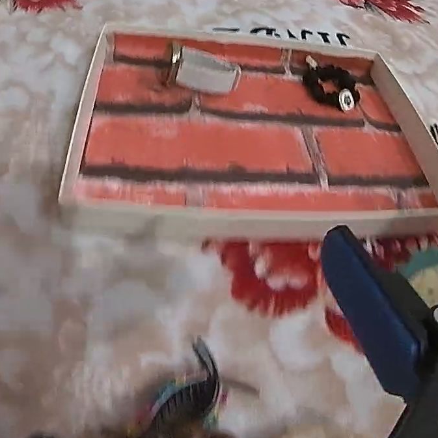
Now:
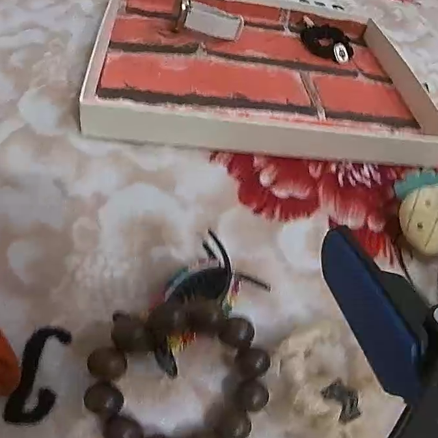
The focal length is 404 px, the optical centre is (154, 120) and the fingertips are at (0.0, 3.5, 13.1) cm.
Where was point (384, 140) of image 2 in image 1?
[389, 218]
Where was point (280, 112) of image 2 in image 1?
[279, 184]
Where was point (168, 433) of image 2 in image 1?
out of view
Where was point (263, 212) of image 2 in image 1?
[257, 308]
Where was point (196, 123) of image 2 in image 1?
[187, 214]
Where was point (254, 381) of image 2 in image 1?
out of view
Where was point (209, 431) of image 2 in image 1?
out of view
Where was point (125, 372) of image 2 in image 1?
out of view
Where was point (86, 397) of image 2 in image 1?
out of view
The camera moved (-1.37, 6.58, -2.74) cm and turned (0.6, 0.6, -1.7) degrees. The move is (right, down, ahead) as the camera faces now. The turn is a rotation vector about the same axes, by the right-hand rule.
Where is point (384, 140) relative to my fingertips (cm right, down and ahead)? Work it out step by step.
Match in image 1: (389, 218)
Lens distortion: too large to triangulate
Estimated depth ~ 28.9 cm
Right of the camera ~ 18.6 cm
Down from the camera ~ 1.7 cm
Offset = (right, down, depth) - fingertips = (18.6, 1.7, 28.9) - (0.0, 3.5, 13.1) = (18.6, -1.8, 15.8) cm
Between the fingers? no
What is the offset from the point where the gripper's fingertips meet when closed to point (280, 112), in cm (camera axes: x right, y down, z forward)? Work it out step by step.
Match in image 1: (279, 184)
Lens distortion: small
Corrected for the turn = (279, 184) rotated by (-0.6, -0.6, 1.7) degrees = (273, 192)
Disparity in y = 192 - 112 = 80 px
Pixels from centre = 192 - 120 = 72 px
Depth = (focal length * move down - pixels from centre * move ahead) / disparity = (404 * 6.58 - 72 * (-2.74)) / 80 = (2658.32 - (-197.28)) / 80 = 2855.6 / 80 = 35.7 cm
Right of the camera ~ 11.5 cm
Down from the camera ~ -0.7 cm
Offset = (right, down, depth) - fingertips = (11.5, -0.7, 35.7) - (0.0, 3.5, 13.1) = (11.5, -4.2, 22.6) cm
Between the fingers? no
